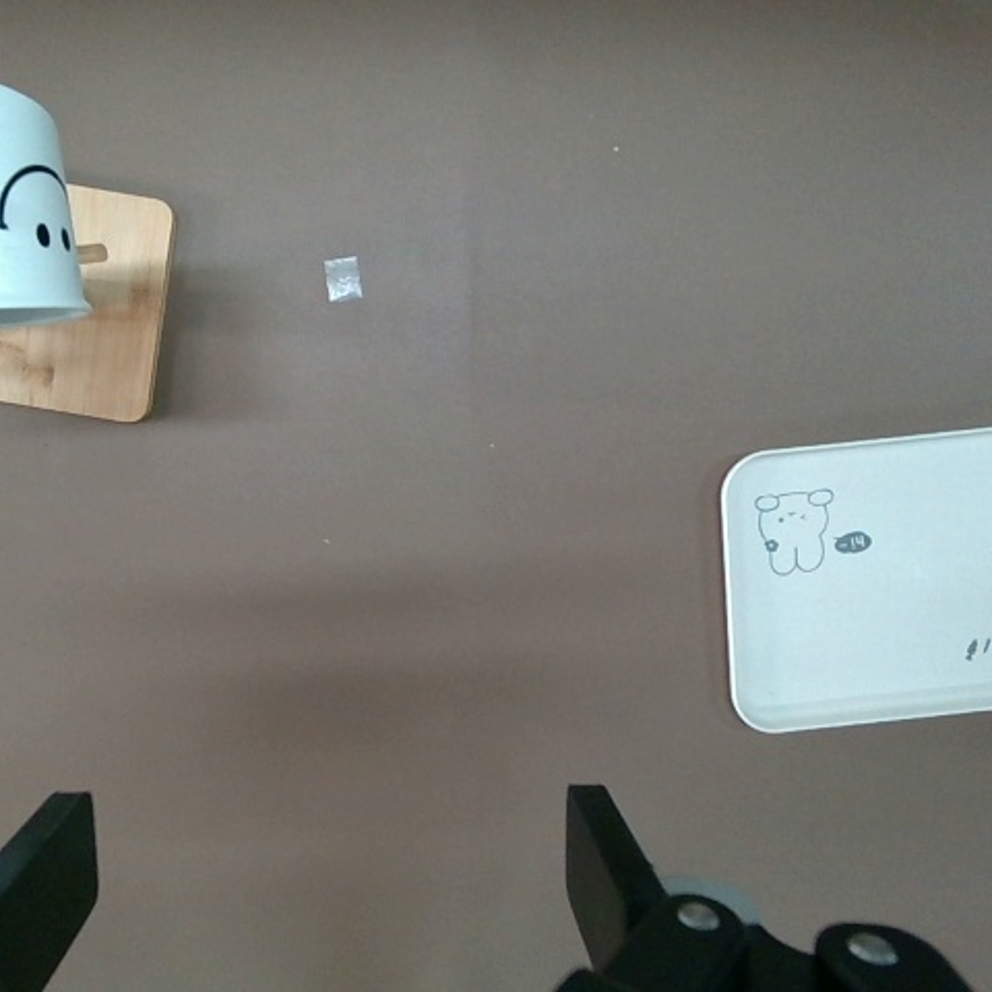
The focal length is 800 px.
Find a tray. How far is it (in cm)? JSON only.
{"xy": [883, 559], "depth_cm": 60.1}
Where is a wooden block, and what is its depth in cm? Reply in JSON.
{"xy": [87, 366], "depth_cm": 57.3}
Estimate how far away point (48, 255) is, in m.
0.324
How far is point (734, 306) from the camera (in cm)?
58.3
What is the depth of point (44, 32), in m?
0.558
